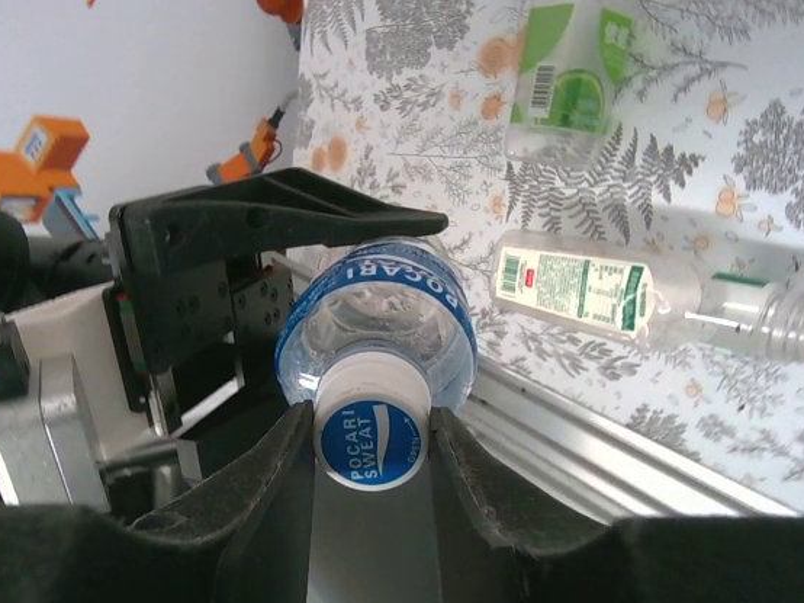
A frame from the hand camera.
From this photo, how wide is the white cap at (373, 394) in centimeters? 2.7 centimeters
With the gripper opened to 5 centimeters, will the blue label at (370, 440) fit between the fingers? Yes
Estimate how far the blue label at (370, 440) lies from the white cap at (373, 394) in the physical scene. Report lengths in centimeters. 1.2 centimeters
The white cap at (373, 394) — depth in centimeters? 13.2 centimeters
